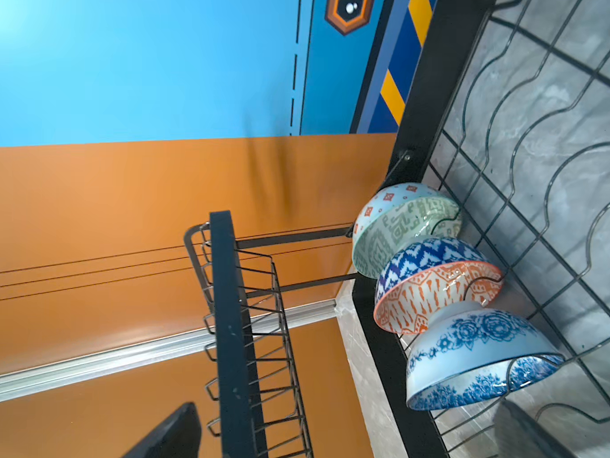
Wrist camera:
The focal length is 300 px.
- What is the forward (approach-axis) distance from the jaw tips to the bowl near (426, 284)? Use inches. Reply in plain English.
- The bowl near (426, 284) lies ahead of the gripper tips, along the gripper axis, by 7.1 in.
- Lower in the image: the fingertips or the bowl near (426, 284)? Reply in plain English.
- In the image, the fingertips appear lower than the bowl near (426, 284).
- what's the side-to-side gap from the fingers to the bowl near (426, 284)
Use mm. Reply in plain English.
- The lateral move that lines the hand up with the bowl near (426, 284) is 80 mm right.
